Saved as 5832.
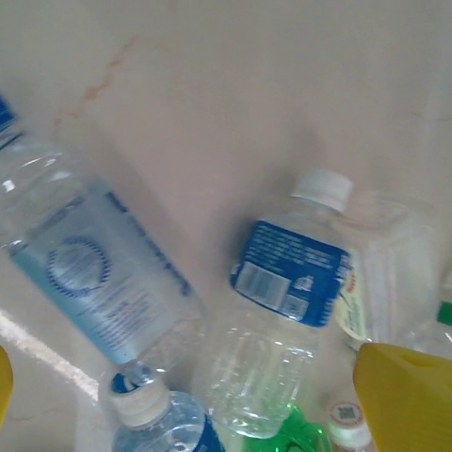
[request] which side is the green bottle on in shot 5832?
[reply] right
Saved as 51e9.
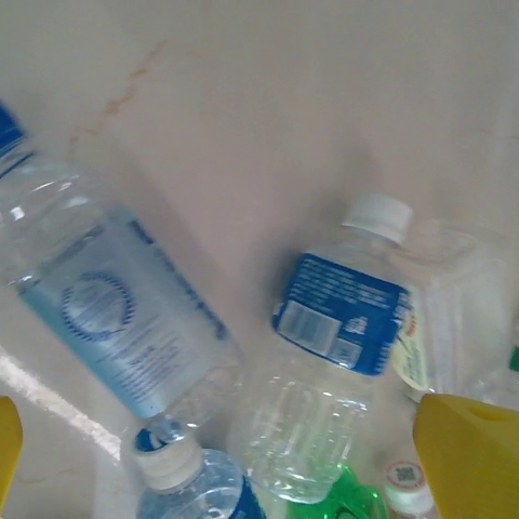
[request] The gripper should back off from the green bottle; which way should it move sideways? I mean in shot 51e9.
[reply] left
